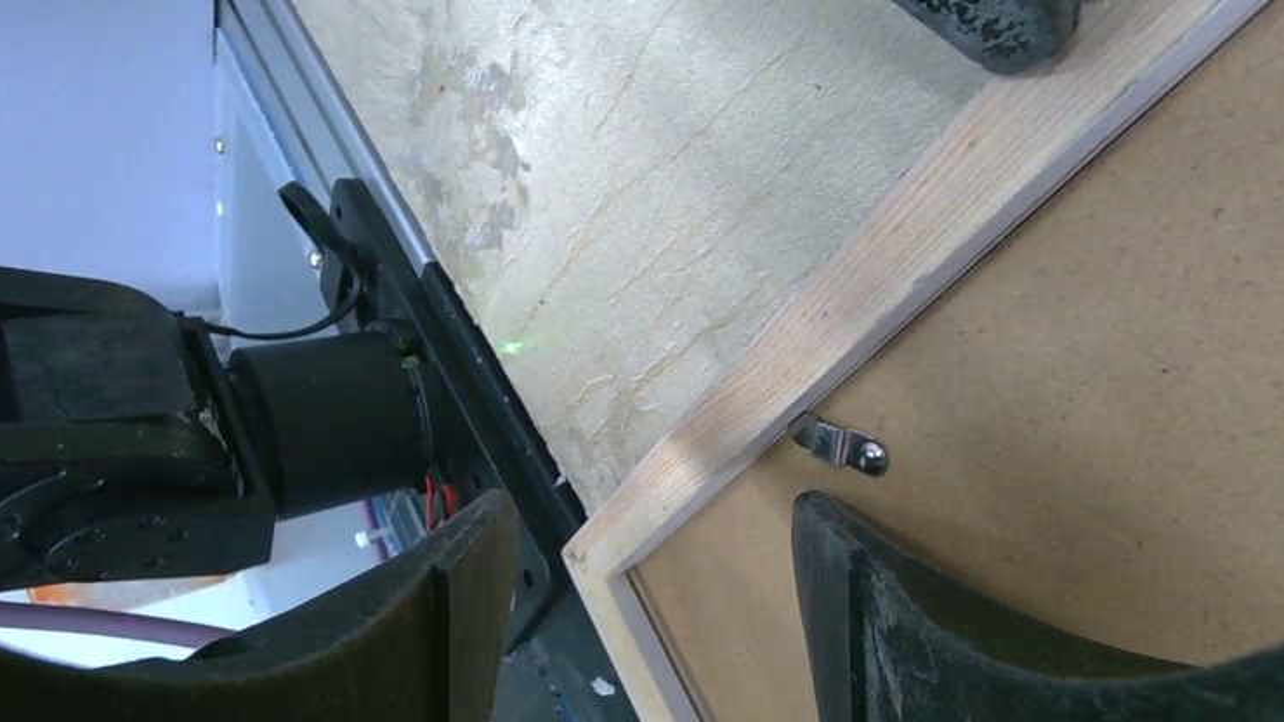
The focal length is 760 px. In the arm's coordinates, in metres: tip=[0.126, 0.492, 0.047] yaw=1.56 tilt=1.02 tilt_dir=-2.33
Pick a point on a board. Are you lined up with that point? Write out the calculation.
Board: at (1128, 347)
Going straight down, the gripper lands at: (720, 485)
Error right in the image ≈ 0.071 m
Error up in the image ≈ 0.038 m
Image right, in the arm's axes = (cos(yaw), sin(yaw)) = (cos(1.56), sin(1.56)) = (0.011, 1.000)
Image up, in the arm's axes = (-sin(yaw), cos(yaw)) = (-1.000, 0.011)
Move = error right × image right + error up × image up = 0.071 × (0.011, 1.000) + 0.038 × (-1.000, 0.011) = (-0.037, 0.071) m
Target = tip + move = (0.126, 0.492) + (-0.037, 0.071) = (0.089, 0.563) m
Distance to move = √((-0.037)² + 0.071²) = 0.080 m
Lined up (within 0.02 m)? 0.080 ≥ 0.02, so no
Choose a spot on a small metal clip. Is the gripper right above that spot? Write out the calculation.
Small metal clip: at (842, 448)
Going straight down, the gripper lands at: (720, 485)
Error right in the image ≈ 0.025 m
Error up in the image ≈ 0.013 m
Image right, in the arm's axes = (cos(yaw), sin(yaw)) = (cos(1.56), sin(1.56)) = (0.011, 1.000)
Image up, in the arm's axes = (-sin(yaw), cos(yaw)) = (-1.000, 0.011)
Move = error right × image right + error up × image up = 0.025 × (0.011, 1.000) + 0.013 × (-1.000, 0.011) = (-0.013, 0.025) m
Target = tip + move = (0.126, 0.492) + (-0.013, 0.025) = (0.113, 0.517) m
Distance to move = √((-0.013)² + 0.025²) = 0.028 m
Lined up (within 0.02 m)? 0.028 ≥ 0.02, so no
